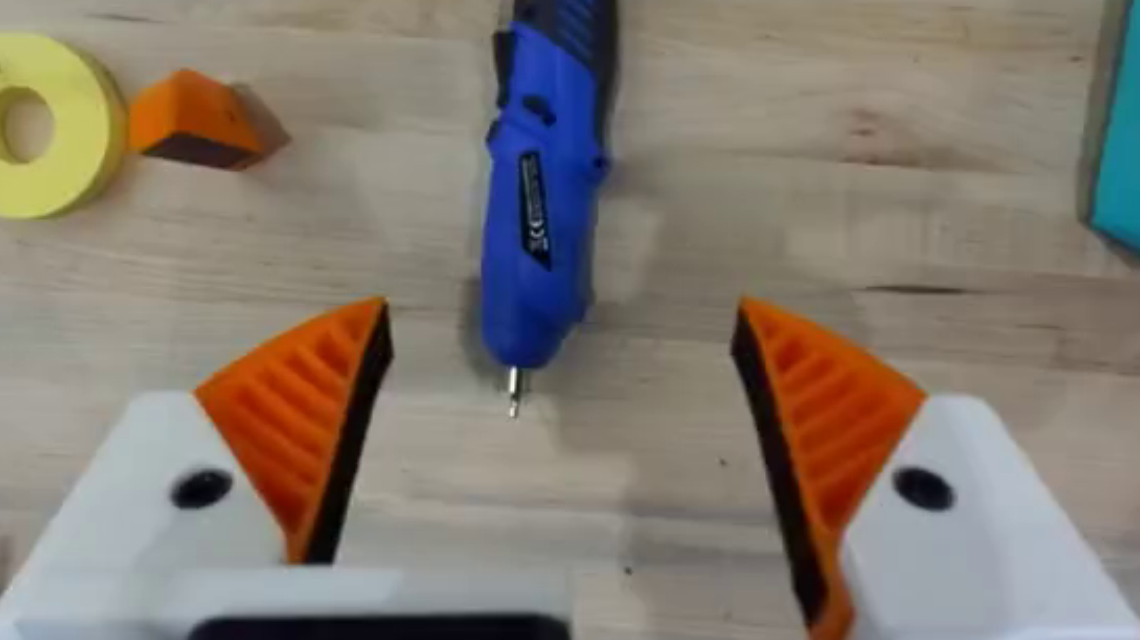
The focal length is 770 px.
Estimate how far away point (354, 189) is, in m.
0.376
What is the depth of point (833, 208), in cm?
36.9
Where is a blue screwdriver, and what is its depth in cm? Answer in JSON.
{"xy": [557, 47], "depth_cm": 33.2}
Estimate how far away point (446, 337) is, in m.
0.378
